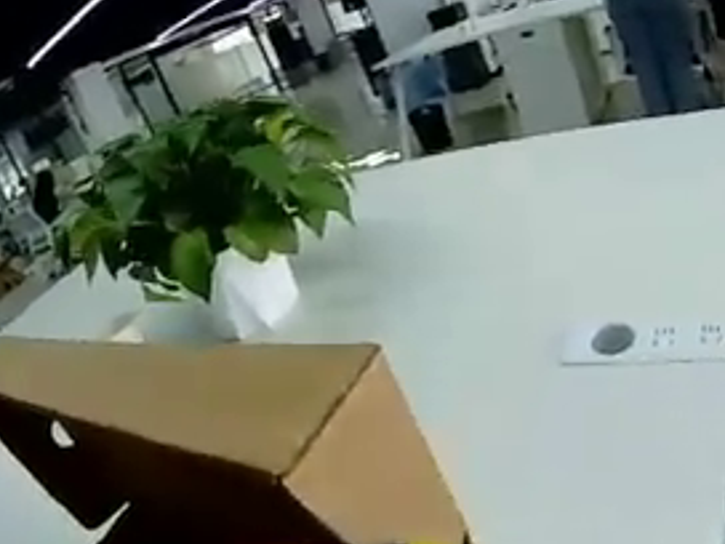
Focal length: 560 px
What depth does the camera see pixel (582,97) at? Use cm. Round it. 287 centimetres.
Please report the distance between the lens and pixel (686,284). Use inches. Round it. 18 inches.
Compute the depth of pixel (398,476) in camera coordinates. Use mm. 105 millimetres.
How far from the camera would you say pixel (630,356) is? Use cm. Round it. 42 centimetres.
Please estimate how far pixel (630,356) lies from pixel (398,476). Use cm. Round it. 38 centimetres.
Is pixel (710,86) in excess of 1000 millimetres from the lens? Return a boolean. True
